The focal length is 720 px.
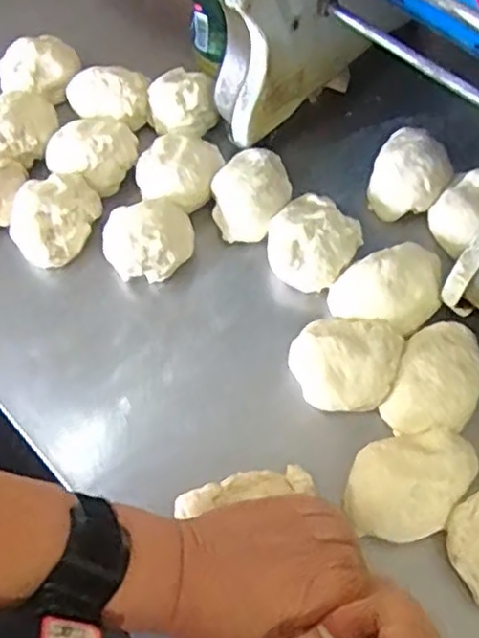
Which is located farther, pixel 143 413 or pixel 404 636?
pixel 143 413

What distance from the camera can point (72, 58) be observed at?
0.63 m

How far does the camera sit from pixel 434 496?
449 mm

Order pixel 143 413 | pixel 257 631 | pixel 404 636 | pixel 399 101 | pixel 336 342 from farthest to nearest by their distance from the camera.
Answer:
1. pixel 399 101
2. pixel 143 413
3. pixel 336 342
4. pixel 257 631
5. pixel 404 636

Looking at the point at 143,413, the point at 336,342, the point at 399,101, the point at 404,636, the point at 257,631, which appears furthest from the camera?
the point at 399,101

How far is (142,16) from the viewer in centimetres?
71.0

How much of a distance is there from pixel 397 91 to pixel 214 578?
0.45 m

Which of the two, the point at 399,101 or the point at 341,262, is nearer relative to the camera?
the point at 341,262

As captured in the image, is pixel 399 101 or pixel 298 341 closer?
pixel 298 341

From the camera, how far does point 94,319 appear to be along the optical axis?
56.5cm

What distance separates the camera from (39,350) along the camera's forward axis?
0.56 m

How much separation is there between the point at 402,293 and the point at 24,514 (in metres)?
0.29

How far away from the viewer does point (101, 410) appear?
54.7 cm

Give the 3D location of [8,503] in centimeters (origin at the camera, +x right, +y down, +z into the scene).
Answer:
(-11.3, 8.9, 36.0)

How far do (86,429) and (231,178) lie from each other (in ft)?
0.73

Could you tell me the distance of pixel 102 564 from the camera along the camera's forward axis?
37.0 cm

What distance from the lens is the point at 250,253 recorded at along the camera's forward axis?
22.71 inches

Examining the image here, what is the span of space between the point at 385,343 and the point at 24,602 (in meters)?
0.27

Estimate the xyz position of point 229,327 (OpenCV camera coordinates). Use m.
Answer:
(-0.007, 0.006, 0.559)

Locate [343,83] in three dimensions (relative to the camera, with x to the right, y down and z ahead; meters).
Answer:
(0.094, -0.213, 0.634)

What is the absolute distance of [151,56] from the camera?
2.327 ft

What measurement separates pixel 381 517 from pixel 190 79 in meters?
0.39

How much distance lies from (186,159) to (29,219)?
0.13m
